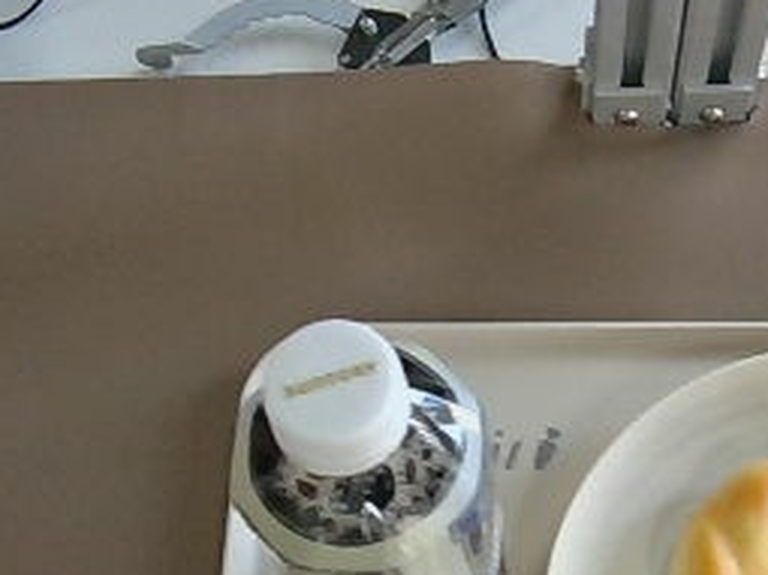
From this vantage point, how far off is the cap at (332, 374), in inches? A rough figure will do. 13 inches
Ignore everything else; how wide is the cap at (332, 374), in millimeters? 34 millimeters
